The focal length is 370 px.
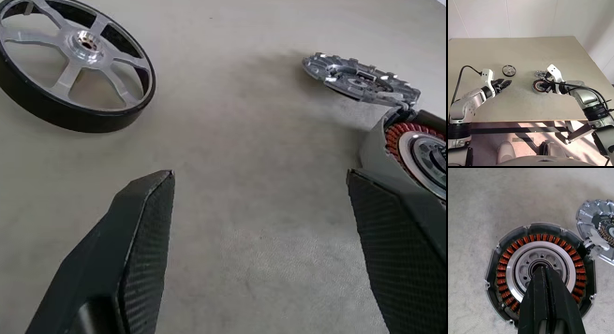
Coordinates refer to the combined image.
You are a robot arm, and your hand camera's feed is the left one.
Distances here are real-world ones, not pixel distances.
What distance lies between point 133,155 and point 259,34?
0.183 m

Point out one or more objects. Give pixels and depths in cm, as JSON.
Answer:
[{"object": "rotor", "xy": [71, 63], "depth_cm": 18.1}]

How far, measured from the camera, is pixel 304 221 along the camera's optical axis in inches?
7.85

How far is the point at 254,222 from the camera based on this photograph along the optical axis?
0.187 metres

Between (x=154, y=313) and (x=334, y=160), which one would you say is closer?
(x=154, y=313)

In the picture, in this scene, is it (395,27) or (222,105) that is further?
(395,27)

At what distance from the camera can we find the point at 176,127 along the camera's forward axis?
0.696 ft

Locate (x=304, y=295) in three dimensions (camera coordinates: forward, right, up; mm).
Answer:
(170, 37, -59)

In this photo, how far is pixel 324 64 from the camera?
0.961ft

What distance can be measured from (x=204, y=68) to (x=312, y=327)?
0.177m

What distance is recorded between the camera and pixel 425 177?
0.223 metres

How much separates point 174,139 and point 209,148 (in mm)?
20

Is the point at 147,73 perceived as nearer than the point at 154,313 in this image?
No

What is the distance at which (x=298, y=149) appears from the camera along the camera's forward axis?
23.6 cm

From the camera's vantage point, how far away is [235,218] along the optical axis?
0.607 feet

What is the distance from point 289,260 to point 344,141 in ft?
0.373

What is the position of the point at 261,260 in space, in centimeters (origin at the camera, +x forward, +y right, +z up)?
(17.4, 1.8, -4.4)

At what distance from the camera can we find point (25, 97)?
165 millimetres
